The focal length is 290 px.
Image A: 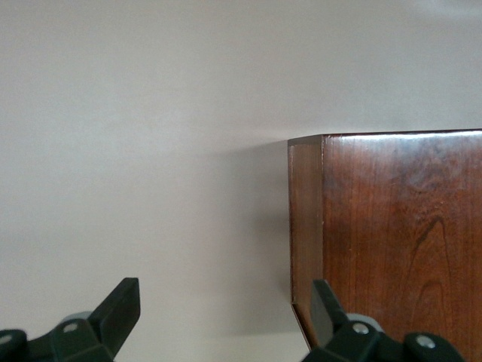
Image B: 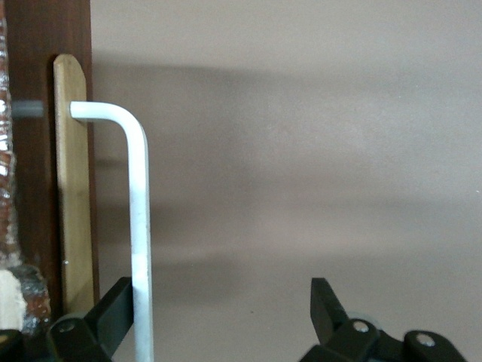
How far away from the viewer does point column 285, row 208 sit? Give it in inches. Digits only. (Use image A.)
23.4
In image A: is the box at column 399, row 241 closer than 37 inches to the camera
yes
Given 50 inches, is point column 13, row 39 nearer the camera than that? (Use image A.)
yes
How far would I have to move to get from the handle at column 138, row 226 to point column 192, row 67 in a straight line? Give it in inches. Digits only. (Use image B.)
7.7
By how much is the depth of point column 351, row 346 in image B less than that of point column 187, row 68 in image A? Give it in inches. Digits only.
18.1
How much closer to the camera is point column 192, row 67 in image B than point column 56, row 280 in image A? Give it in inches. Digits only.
12.1
